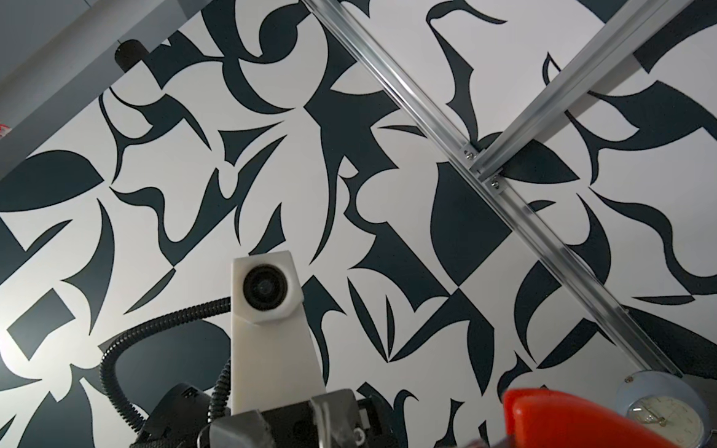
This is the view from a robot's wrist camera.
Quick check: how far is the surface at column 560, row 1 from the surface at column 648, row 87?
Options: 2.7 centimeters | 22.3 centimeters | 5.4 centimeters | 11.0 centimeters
11.0 centimeters
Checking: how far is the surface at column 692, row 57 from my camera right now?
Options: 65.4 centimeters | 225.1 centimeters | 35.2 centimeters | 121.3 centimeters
35.2 centimeters
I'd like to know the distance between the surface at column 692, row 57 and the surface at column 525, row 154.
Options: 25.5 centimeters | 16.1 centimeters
25.5 centimeters
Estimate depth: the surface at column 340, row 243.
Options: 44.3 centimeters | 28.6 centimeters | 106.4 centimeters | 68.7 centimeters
68.7 centimeters
